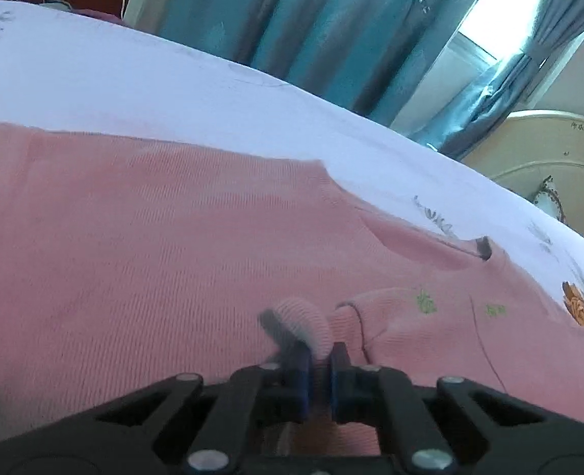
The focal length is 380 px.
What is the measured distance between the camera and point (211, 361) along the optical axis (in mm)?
131

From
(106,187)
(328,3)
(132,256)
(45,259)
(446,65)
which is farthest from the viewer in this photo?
(446,65)

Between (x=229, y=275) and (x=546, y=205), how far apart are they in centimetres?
162.6

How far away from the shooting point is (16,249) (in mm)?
120

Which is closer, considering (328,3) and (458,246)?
(458,246)

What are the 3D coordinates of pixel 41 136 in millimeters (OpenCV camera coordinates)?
(-138, -57, 171)

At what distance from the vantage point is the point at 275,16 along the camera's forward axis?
1044 mm

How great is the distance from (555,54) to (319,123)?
1428mm

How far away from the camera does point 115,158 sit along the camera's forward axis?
187mm

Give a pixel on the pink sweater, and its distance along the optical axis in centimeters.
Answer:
(126,247), 15.1 centimeters

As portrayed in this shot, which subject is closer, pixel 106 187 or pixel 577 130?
pixel 106 187

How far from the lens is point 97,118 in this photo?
0.700ft

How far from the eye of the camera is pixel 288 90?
1.308 ft

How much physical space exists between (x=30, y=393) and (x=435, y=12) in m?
1.27

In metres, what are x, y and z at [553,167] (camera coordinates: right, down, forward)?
(1.121, -0.328, 1.351)

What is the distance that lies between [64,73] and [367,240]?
0.26m

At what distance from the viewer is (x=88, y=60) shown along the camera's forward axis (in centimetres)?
26.7

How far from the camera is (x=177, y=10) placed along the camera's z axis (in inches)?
39.86
